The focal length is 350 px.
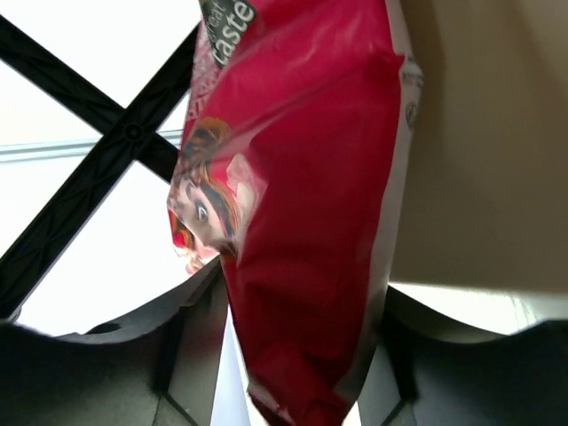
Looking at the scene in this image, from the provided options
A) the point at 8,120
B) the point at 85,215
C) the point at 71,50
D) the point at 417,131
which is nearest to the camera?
the point at 417,131

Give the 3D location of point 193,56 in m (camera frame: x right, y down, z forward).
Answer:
(-0.073, -0.124, 0.266)

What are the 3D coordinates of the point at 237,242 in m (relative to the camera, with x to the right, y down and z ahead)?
(-0.015, 0.008, 0.107)

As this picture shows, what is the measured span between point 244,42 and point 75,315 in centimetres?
77.6

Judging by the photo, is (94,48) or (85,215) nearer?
(85,215)

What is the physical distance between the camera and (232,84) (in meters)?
0.113

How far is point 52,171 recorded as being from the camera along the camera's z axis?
2.406ft

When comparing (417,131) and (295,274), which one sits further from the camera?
(417,131)

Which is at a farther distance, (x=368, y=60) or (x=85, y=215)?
(x=85, y=215)

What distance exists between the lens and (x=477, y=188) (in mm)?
93

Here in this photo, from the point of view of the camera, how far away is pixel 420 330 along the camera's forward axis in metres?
0.068

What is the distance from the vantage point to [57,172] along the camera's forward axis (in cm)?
73.6

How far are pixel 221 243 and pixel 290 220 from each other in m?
0.044

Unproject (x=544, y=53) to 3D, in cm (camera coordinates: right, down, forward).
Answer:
(5.4, -3.4, 7.2)

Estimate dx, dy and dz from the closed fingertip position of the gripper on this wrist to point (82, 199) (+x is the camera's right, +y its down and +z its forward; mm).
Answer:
(-140, -32, 89)

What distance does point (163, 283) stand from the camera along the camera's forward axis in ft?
2.553

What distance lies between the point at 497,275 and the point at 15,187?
87.3 cm

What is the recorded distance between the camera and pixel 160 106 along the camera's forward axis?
260mm

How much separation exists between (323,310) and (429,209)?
0.052 m

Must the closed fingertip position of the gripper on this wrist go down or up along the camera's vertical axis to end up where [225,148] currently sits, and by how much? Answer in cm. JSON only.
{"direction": "up", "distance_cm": 4.1}

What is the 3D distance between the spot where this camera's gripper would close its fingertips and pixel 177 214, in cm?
5.2

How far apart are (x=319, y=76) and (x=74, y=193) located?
0.696ft

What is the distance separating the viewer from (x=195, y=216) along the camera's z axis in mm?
137

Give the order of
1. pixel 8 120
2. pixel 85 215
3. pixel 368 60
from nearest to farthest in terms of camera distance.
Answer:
pixel 368 60 → pixel 85 215 → pixel 8 120

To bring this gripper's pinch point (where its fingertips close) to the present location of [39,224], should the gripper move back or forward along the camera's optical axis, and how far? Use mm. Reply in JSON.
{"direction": "forward", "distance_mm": 78}

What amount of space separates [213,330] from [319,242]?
5.4 centimetres

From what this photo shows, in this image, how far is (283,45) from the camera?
0.099 metres
